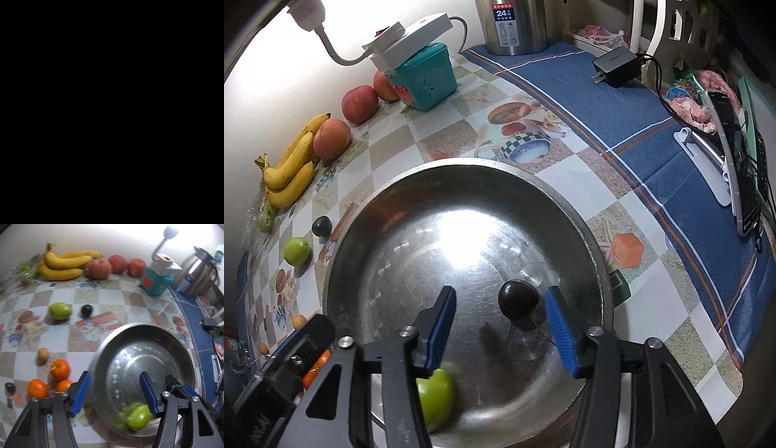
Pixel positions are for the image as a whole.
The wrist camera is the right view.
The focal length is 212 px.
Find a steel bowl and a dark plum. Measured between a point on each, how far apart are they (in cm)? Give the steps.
Steel bowl: pixel (573, 220), depth ≈ 13.0 cm
Dark plum: pixel (518, 299), depth ≈ 13.3 cm
Difference in the image plane ≈ 6.2 cm
Depth difference = 13.3 − 13.0 = 0.3 cm
Total distance = √(difference in the image plane² + depth difference²) = √(6.2² + 0.3²) = 6.2 cm
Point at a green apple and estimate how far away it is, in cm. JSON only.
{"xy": [436, 397], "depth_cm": 11.6}
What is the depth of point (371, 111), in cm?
28.2
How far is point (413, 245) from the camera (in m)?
0.182
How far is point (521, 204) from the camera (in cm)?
15.9
